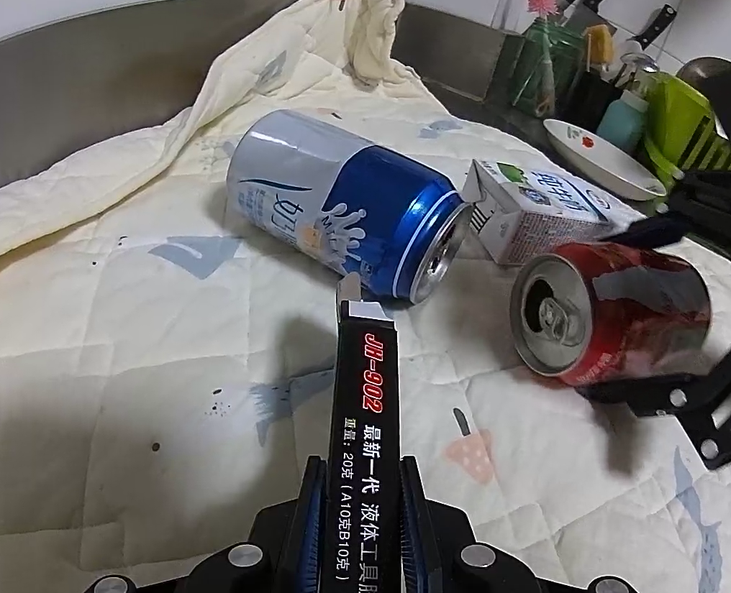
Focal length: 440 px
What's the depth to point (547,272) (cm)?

17.6 centimetres

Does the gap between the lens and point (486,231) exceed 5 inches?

yes

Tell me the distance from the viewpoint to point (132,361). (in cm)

15.8 centimetres

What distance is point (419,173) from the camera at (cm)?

18.8 centimetres

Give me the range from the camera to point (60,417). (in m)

0.132 metres

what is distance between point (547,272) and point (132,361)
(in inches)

6.8 inches

